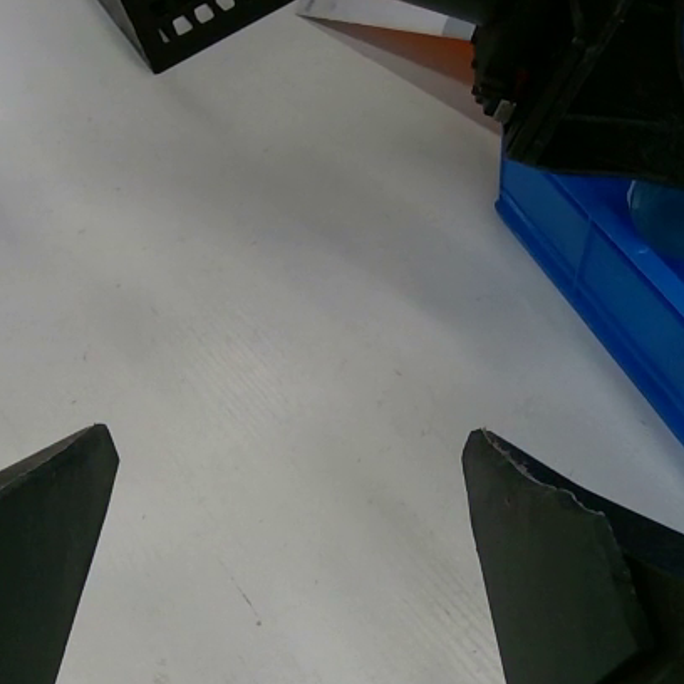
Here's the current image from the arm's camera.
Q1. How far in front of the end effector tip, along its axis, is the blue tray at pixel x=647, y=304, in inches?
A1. 5.2 inches.

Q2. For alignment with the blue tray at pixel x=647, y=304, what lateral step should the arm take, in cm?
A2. Right by 15.8 centimetres.

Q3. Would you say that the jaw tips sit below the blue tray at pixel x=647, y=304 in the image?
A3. Yes.

